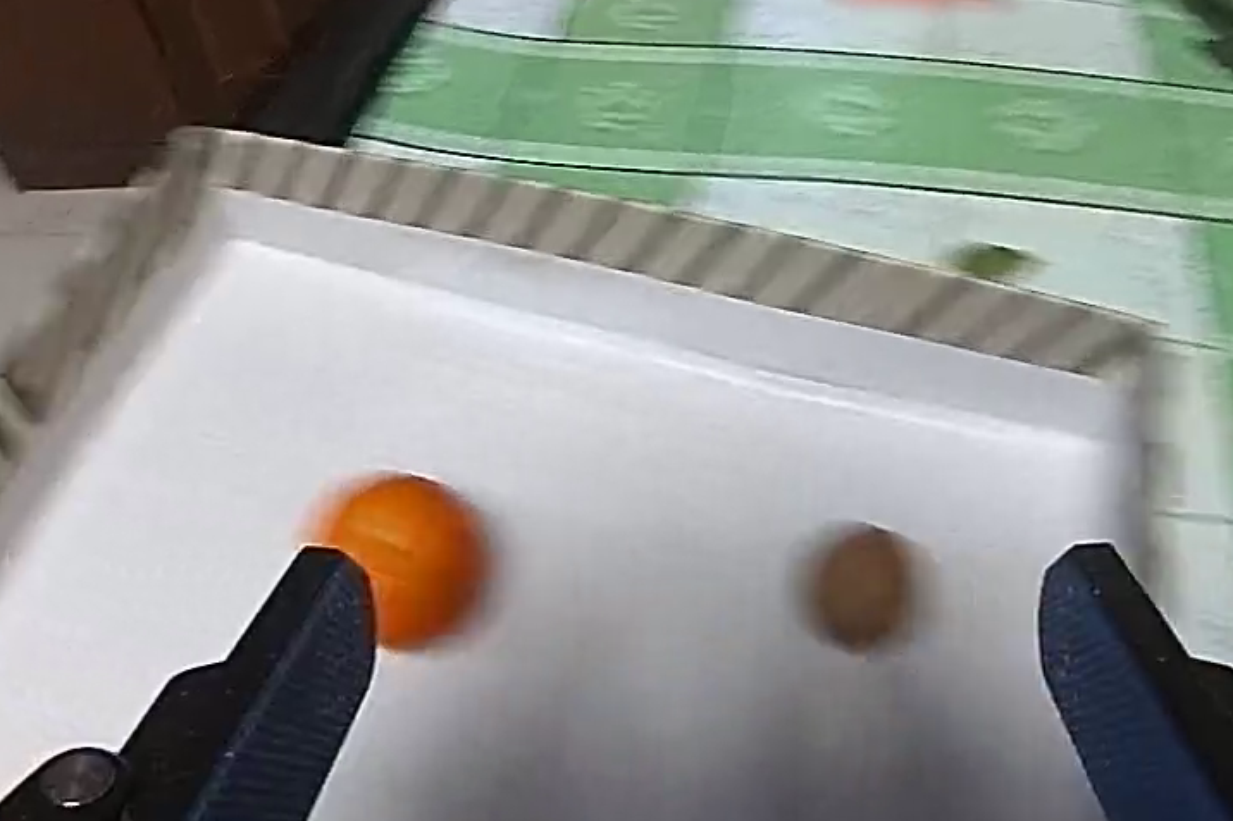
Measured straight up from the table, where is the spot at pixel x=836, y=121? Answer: About 0.0 inches.
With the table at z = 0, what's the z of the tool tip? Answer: About 2.7 inches.
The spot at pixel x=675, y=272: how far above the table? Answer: About 1.0 inches.
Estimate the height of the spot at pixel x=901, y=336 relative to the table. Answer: About 0.8 inches.
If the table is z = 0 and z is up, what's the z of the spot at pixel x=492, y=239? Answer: About 1.0 inches.
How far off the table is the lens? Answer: About 7.4 inches.
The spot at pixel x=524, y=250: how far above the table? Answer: About 1.0 inches.
